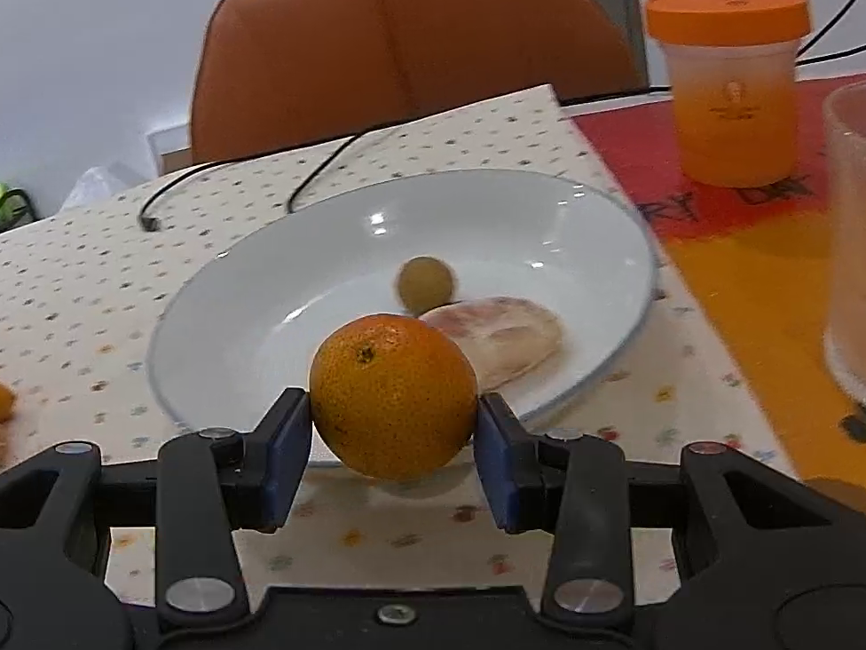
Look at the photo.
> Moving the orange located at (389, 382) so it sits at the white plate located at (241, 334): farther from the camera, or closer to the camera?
farther
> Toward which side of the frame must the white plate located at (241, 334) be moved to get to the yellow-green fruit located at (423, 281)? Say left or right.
right
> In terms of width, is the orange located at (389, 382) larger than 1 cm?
yes
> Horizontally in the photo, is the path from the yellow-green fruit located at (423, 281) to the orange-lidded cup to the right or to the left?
right
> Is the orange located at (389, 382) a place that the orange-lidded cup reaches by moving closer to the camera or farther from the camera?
closer
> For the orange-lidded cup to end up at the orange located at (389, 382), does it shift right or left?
left
